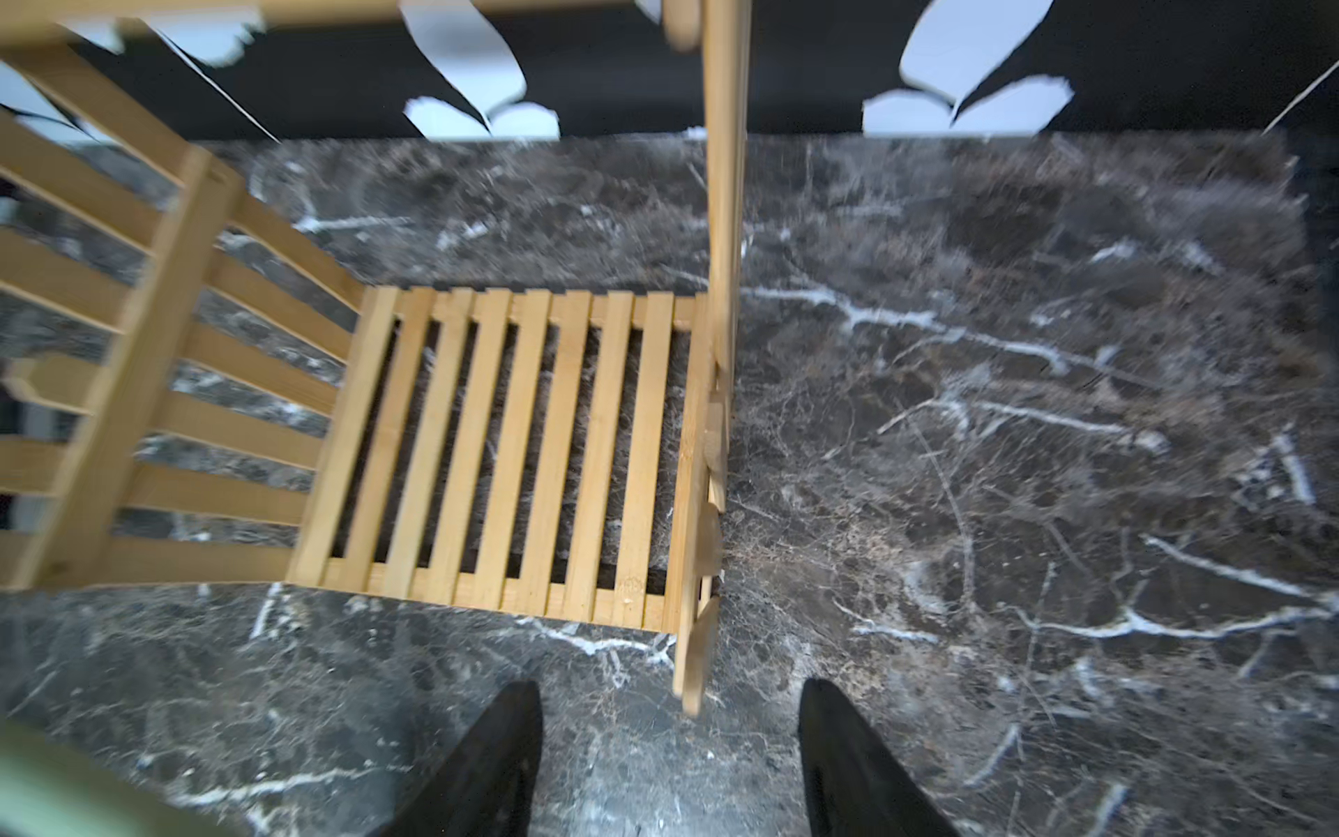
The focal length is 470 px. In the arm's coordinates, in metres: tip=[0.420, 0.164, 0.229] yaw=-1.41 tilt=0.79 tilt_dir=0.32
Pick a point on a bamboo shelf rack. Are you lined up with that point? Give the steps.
Bamboo shelf rack: pixel (127, 399)
Spot straight below the gripper: (695, 658)
Offset right in the image ≈ -0.269 m
Offset up in the image ≈ 0.098 m
Image right, in the arm's axes = (cos(yaw), sin(yaw)) = (cos(-1.41), sin(-1.41)) = (0.160, -0.987)
Image up, in the arm's axes = (-sin(yaw), cos(yaw)) = (0.987, 0.160)
Move = offset right × image right + offset up × image up = -0.269 × (0.160, -0.987) + 0.098 × (0.987, 0.160) = (0.054, 0.281) m
New position = tip + move = (0.420, 0.164) + (0.054, 0.281) = (0.474, 0.445) m
Length of the move = √(0.054² + 0.281²) = 0.286 m
Lined up (within 0.02 m)? 0.286 ≥ 0.02, so no
